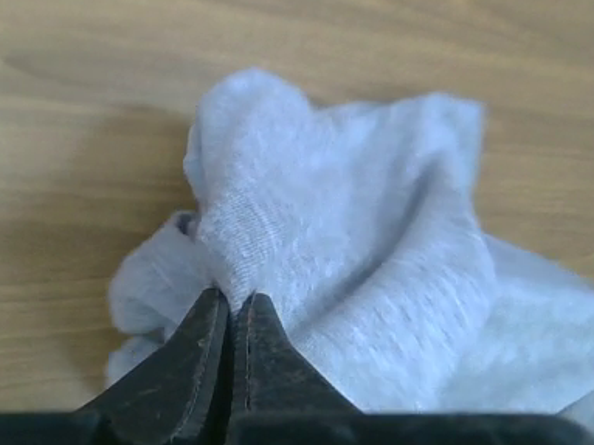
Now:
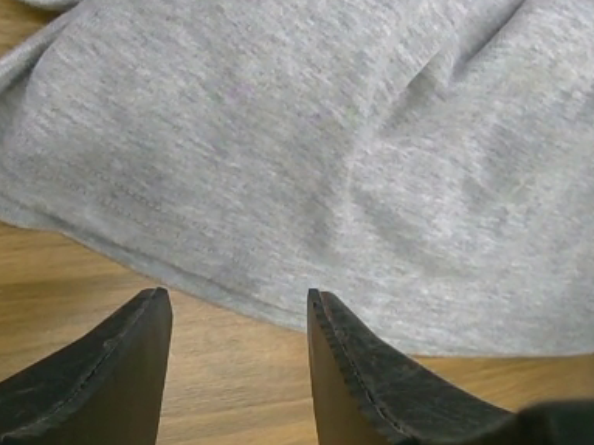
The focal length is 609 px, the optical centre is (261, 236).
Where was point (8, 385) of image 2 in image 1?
on the gripper
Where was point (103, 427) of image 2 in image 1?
on the gripper
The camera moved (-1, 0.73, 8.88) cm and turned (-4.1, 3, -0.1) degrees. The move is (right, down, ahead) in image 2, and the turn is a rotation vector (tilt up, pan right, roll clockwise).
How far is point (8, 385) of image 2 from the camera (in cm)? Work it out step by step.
Match in image 1: it moves with the camera, so can't triangulate
Estimated depth ~ 8.8 cm
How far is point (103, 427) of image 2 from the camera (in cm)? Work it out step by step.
Match in image 1: it moves with the camera, so can't triangulate
Estimated depth ~ 8.7 cm
